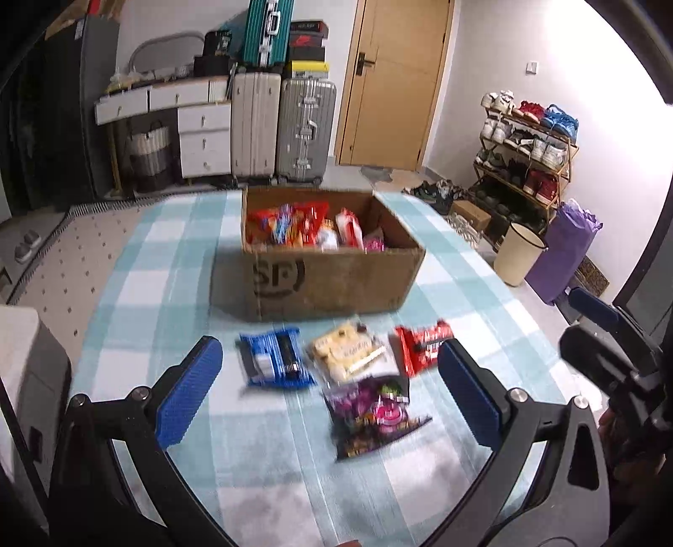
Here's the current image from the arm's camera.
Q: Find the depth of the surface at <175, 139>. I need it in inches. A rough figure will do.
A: Roughly 56 in.
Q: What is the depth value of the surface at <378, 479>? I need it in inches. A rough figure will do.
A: Roughly 7 in.
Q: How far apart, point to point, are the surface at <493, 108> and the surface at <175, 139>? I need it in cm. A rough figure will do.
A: Roughly 217 cm.
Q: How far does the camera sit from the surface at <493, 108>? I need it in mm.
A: Roughly 1233 mm.
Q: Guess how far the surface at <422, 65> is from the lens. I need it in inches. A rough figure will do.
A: Roughly 69 in.
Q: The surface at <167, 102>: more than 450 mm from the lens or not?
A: Yes.
